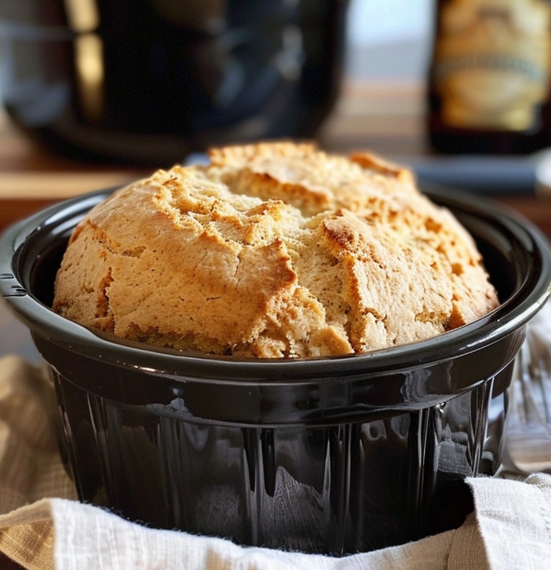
how long is the loaf of bread at pixel (272, 258) actually, not in the image
a) 155mm
b) 241mm
a
How far does the camera sit from the loaf of bread at pixel (272, 258)?
a) 405mm
b) 205mm
a
